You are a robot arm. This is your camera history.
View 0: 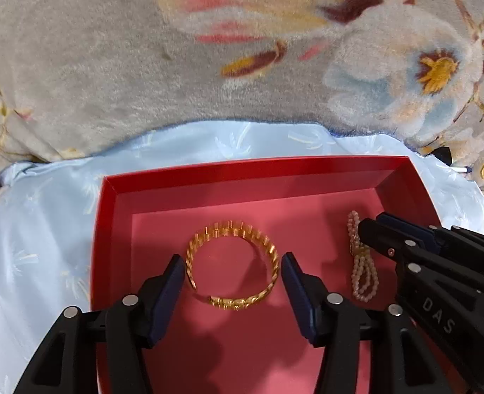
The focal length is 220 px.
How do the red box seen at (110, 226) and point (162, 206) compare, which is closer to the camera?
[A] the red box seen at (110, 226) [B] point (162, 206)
A
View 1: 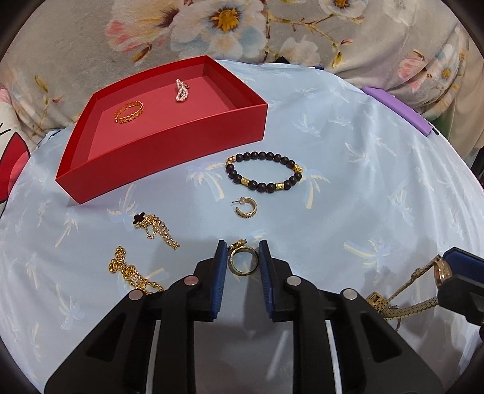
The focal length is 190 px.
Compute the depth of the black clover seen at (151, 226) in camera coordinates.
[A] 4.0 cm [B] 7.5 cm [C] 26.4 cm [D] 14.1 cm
D
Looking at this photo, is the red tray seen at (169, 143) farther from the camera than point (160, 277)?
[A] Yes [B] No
A
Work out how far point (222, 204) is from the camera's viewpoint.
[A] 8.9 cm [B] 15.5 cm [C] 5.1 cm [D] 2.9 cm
B
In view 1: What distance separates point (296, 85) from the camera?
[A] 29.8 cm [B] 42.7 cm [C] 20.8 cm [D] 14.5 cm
A
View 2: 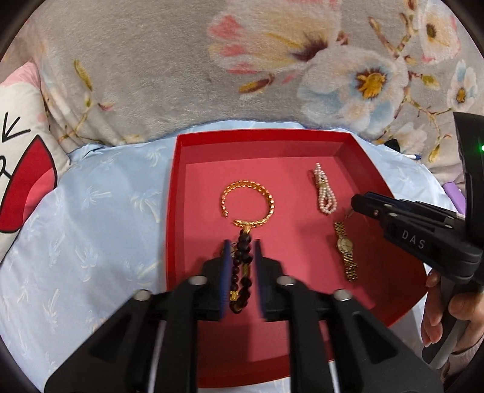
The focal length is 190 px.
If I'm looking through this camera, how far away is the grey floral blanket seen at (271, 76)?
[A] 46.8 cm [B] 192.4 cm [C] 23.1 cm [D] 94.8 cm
C
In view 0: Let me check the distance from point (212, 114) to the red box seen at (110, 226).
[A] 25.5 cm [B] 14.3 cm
B
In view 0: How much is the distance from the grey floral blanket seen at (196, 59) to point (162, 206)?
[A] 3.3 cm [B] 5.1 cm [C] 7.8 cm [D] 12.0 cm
D
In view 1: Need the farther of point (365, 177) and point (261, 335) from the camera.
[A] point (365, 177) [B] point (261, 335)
A
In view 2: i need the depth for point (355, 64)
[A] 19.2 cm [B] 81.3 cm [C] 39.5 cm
A
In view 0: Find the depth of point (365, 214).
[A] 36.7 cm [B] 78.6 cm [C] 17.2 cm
C
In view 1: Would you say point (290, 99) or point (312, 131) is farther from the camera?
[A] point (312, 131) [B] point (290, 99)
B
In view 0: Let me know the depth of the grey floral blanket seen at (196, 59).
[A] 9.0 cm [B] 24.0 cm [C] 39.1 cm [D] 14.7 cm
D
